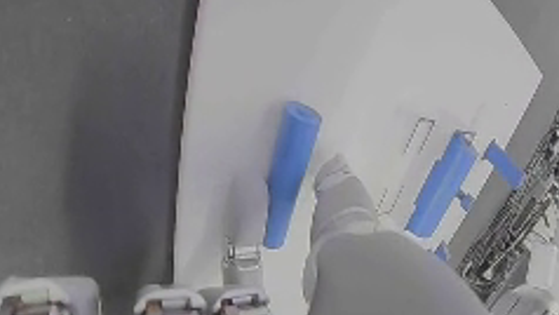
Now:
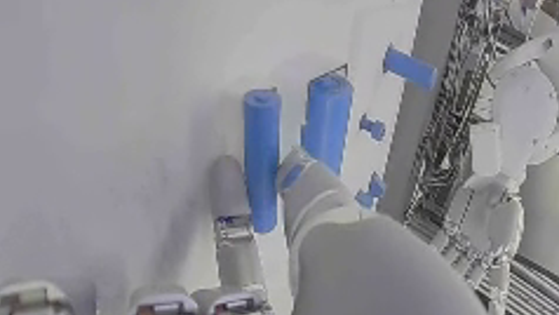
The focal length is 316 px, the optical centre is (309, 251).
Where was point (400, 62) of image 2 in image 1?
[499, 155]
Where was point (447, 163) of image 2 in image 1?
[489, 274]
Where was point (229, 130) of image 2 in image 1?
[393, 130]
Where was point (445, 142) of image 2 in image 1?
[494, 253]
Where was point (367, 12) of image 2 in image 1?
[490, 103]
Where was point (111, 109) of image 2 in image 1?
[352, 57]
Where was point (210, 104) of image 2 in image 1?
[393, 102]
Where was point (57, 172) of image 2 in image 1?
[306, 69]
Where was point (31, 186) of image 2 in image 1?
[289, 64]
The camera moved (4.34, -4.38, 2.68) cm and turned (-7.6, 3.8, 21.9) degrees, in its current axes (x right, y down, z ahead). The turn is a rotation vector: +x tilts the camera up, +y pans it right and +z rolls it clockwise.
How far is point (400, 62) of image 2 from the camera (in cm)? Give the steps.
Same point in image 1: (499, 155)
Lens distortion: too large to triangulate
Depth by eye ≈ 22.8 cm
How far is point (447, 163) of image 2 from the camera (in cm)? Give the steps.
Same point in image 1: (489, 274)
Lens distortion: too large to triangulate
Depth by eye ≈ 79.9 cm
